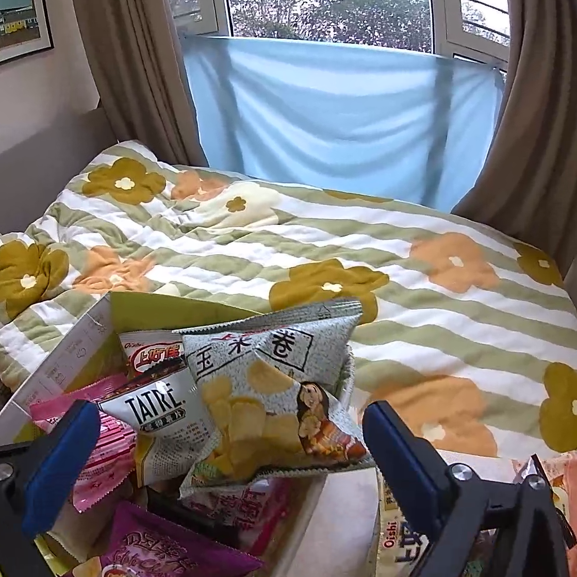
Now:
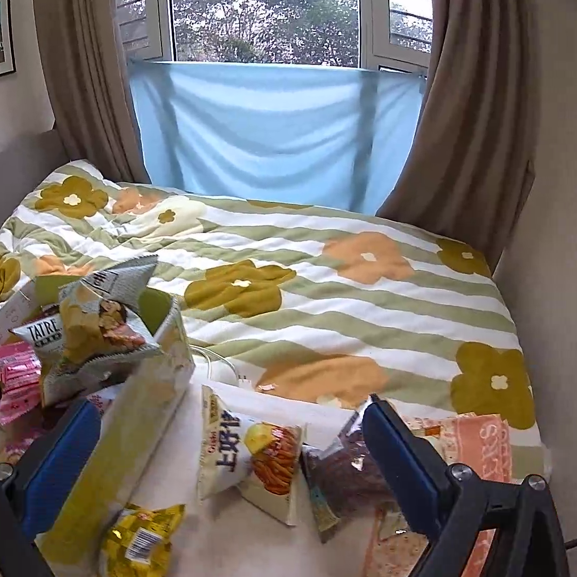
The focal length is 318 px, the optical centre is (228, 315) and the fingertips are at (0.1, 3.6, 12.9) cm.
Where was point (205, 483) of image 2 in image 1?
out of view
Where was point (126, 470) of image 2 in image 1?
[278, 568]
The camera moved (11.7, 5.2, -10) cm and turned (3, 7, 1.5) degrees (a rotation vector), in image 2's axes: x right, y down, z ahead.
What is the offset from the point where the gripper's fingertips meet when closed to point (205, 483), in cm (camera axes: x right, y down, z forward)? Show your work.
In image 1: out of view, so can't triangulate
Depth by eye ≈ 25.2 cm
Right of the camera ≈ -2.0 cm
Down from the camera ≈ 14.8 cm
From the fingertips = (right, down, depth) - fingertips = (-2.0, 14.8, 25.2) - (0.1, 3.6, 12.9) = (-2.1, 11.2, 12.3) cm
Between the fingers? no
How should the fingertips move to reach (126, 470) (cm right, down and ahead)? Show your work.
In image 1: (278, 568)
Lens distortion: too large to triangulate
Depth by eye ≈ 26.3 cm
Right of the camera ≈ -9.6 cm
Down from the camera ≈ 14.5 cm
From the fingertips = (right, down, depth) - fingertips = (-9.6, 14.5, 26.3) - (0.1, 3.6, 12.9) = (-9.7, 10.9, 13.4) cm
Between the fingers? no
